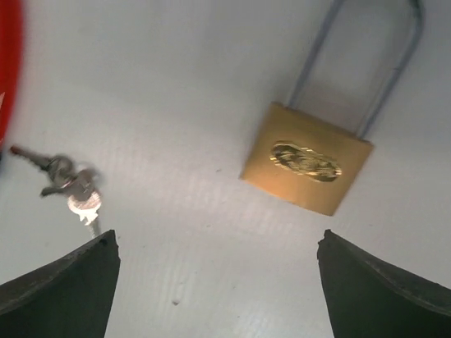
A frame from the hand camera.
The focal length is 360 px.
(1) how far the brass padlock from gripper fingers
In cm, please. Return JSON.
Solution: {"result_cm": 6.9}
